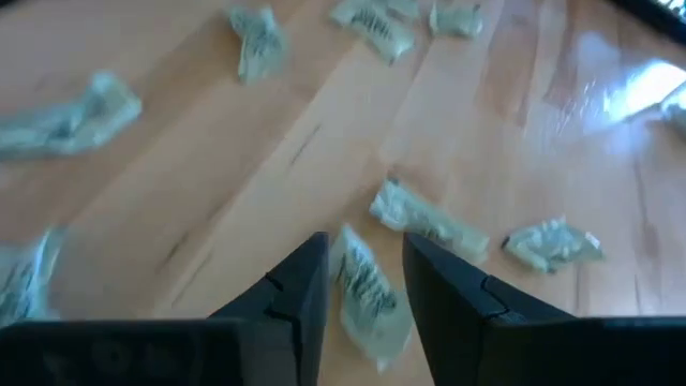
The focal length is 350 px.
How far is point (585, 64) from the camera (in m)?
0.330
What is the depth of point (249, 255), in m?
0.144
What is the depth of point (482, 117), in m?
0.239
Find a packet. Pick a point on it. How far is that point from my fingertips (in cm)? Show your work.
Where the fingertips would meet: pixel (375, 250), depth ≈ 10.9 cm
Packet: pixel (401, 209), depth ≈ 17.2 cm
Forward = object depth − fingertip depth = 17.2 − 10.9 = 6.3 cm
Right of the fingertips ≈ 1.9 cm
Down from the fingertips ≈ -0.9 cm
Straight-line distance = √(forward² + right² + down²) = √(6.3² + 1.9² + (-0.9)²) = 6.6 cm
